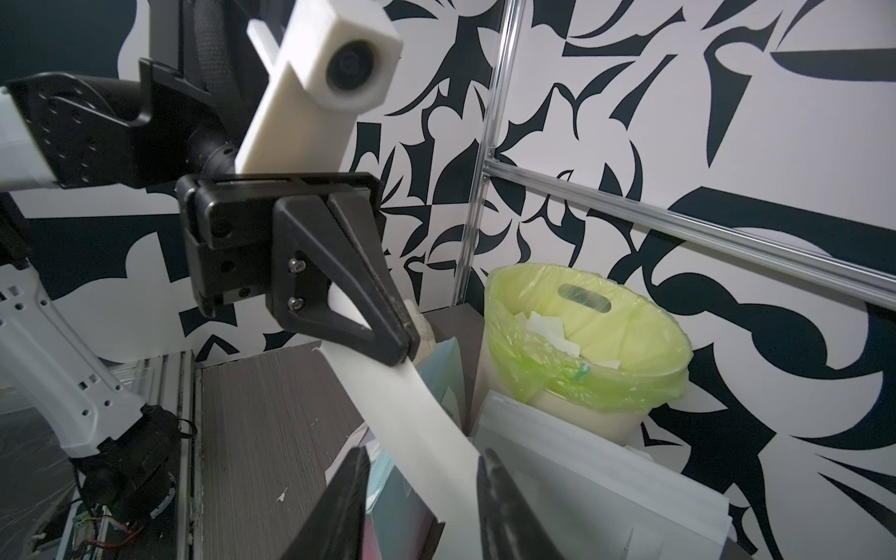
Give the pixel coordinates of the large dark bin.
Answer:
Can't see any large dark bin
Point to a green-lined bin.
Answer:
533,383
